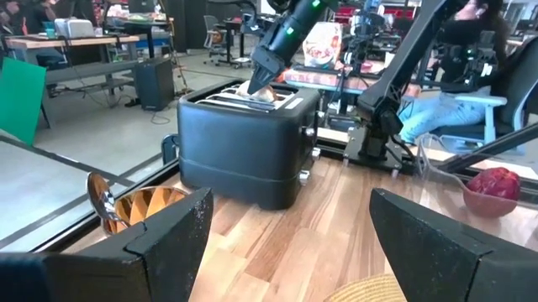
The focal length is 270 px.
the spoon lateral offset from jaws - left by 17.9 cm
